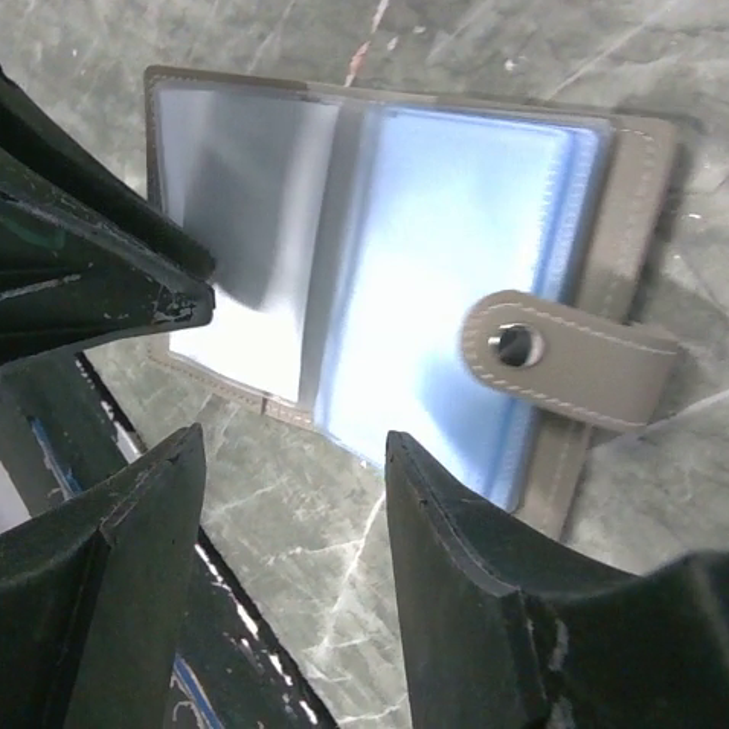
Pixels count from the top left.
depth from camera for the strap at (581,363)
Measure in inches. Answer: 5.2
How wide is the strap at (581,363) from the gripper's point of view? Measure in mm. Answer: 21
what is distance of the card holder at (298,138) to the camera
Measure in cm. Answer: 19.0
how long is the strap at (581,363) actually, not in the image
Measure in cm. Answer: 4.0
